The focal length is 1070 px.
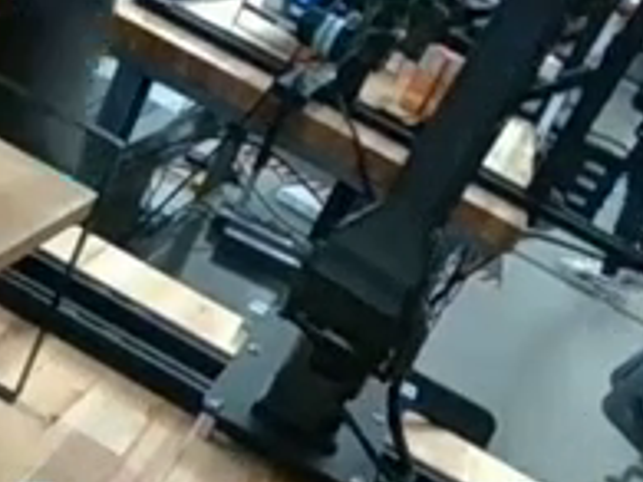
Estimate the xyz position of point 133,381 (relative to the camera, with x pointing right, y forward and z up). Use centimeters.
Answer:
(-13.5, 74.9, -10.0)

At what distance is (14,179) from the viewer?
1.863ft

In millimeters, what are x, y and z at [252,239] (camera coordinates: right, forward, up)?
(-188, 2828, 0)

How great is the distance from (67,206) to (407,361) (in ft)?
0.848

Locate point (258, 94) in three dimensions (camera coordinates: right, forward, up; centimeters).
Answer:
(-10.7, 177.5, 23.5)

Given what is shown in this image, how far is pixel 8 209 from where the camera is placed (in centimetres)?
53.5

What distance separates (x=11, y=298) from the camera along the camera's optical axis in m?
0.754

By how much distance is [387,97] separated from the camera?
6.228 feet

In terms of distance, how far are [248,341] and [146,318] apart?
3.15 inches

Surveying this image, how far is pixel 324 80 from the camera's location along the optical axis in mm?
1822

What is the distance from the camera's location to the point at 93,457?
2.108 ft

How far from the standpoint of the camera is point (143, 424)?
27.77 inches

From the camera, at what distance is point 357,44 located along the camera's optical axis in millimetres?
1775

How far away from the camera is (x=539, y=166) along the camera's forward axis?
199.6 cm
